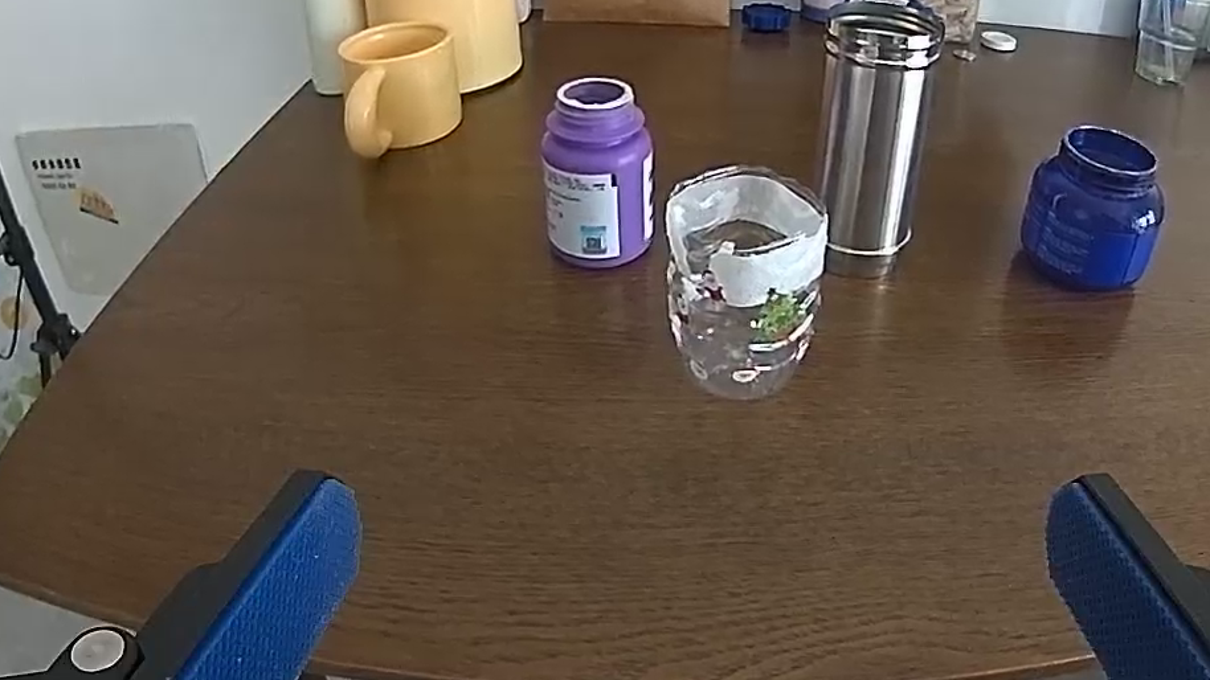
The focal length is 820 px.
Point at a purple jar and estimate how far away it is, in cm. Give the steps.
Pixel: (596, 175)
Edges: (597, 77), (597, 269)
Size in pixels = 269 - 77 = 192 px
Physical size ~ 10.8 cm
Depth = focal length * physical size / size in pixels = 820 * 10.8 / 192 = 46.1 cm
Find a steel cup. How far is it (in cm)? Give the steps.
Pixel: (875, 139)
Edges: (822, 125), (921, 141)
Size in pixels = sqrt((921 - 822)**2 + (141 - 125)**2) = 100 px
Physical size ~ 5.5 cm
Depth = focal length * physical size / size in pixels = 820 * 5.5 / 100 = 45.1 cm
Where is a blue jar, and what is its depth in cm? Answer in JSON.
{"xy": [1090, 208], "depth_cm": 43.4}
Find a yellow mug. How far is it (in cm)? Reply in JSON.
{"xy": [396, 86], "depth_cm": 55.8}
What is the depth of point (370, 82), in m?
0.53
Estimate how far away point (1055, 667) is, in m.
0.26
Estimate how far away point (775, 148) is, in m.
0.61
